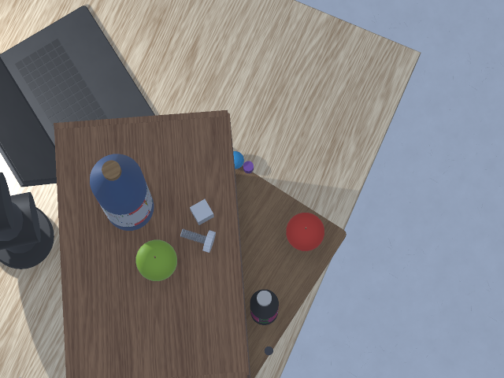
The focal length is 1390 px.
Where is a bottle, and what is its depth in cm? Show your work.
Pixel: (122, 191)
Edge pixels: (99, 204), (145, 181)
Size in pixels = √((145 − 99)² + (204 − 181)²) = 51 px
Real size ≈ 8.4 cm
Depth = focal length × real size / size in pixels = 1390 × 8.4 / 51 = 228.9 cm
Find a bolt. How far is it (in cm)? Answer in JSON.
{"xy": [200, 239], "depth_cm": 247.8}
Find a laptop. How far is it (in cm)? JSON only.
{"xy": [59, 90], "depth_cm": 311.0}
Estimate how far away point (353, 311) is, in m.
3.71
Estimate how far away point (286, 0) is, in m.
3.16
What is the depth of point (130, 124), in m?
2.55
